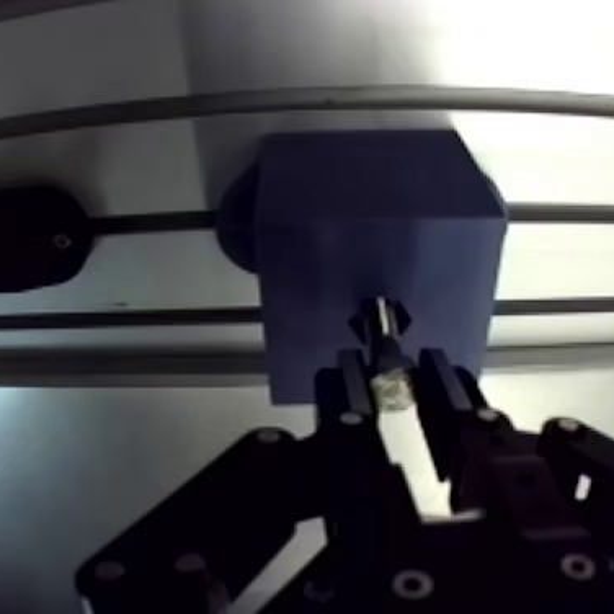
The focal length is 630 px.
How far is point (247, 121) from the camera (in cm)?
23.2
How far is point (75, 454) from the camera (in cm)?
33.8
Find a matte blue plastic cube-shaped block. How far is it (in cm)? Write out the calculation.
Location: (378, 201)
Opposite edges: (257, 268), (497, 263)
Size in the image = √((497 - 257)² + (268 - 263)²) = 240 px
Actual size ≈ 7.3 cm
Depth = focal length · actual size / size in the image = 630 · 7.3 / 240 = 19.2 cm
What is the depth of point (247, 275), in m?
0.274
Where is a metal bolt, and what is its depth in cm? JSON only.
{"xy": [575, 564], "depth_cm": 8.0}
